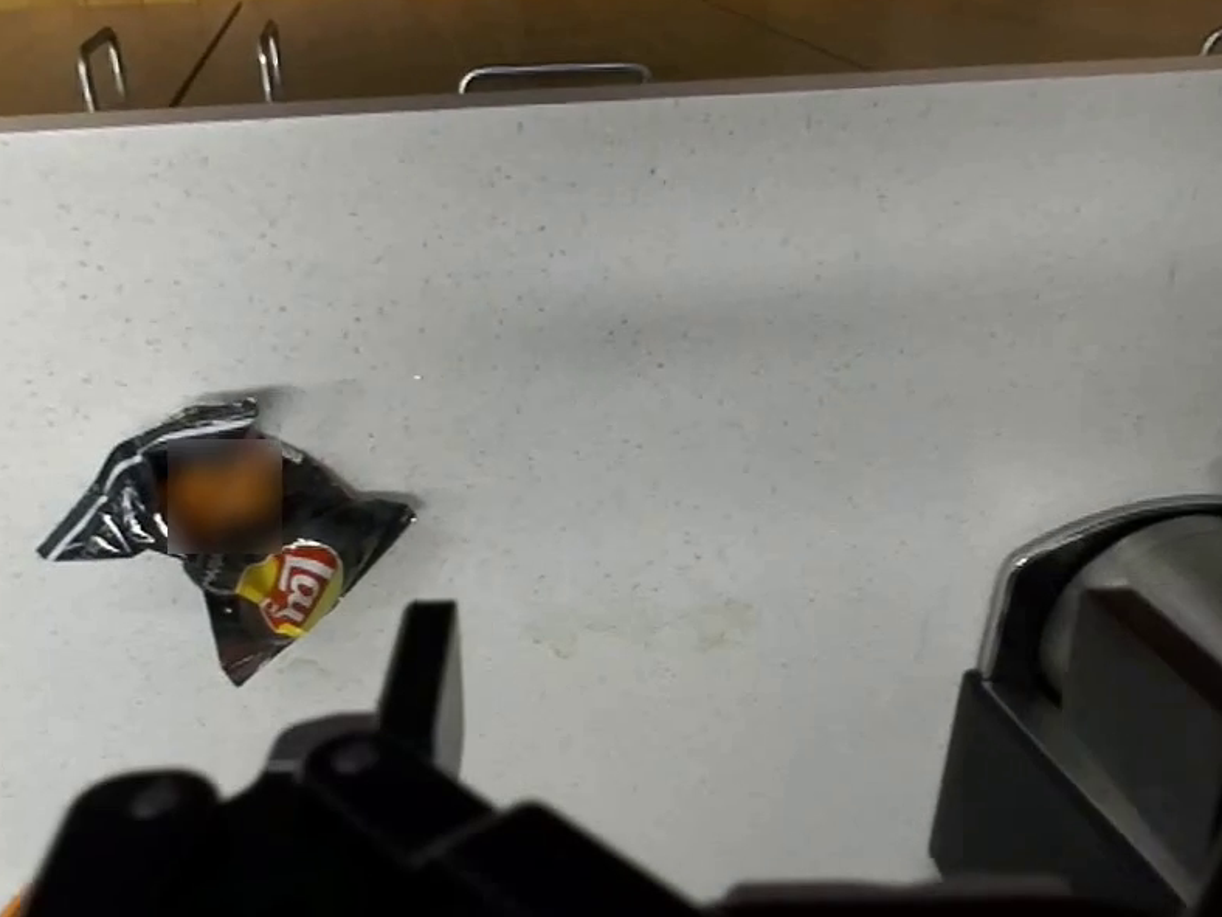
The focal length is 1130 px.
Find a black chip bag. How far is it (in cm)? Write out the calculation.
Pixel: (213, 497)
Edges: (110, 453), (334, 606)
Size in the image = √((334 - 110)² + (606 - 453)²) = 271 px
Actual size ≈ 12.4 cm
Distance from the camera = focal length × actual size / size in the image = 1130 × 12.4 / 271 = 51.7 cm
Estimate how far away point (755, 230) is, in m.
0.546
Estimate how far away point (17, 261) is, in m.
0.499
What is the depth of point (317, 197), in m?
0.506
